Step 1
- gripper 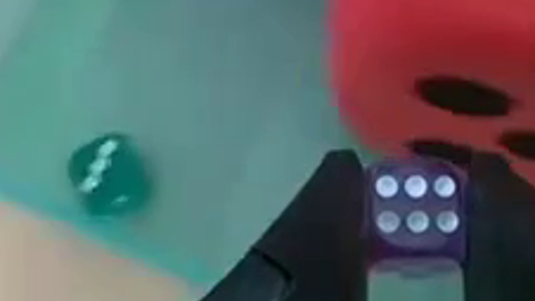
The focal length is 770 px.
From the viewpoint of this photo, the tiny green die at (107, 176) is 18cm away.
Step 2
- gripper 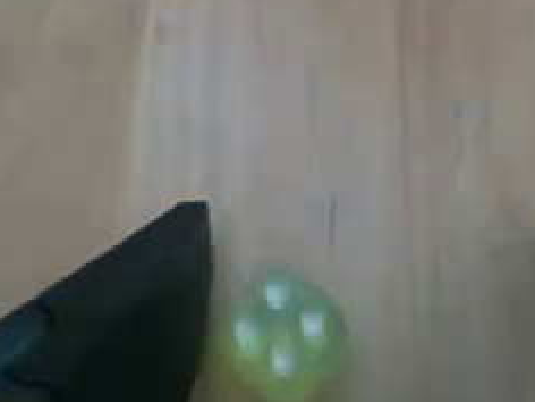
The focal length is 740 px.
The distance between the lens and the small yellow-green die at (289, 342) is 9cm.
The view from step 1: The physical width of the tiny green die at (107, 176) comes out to 2cm.
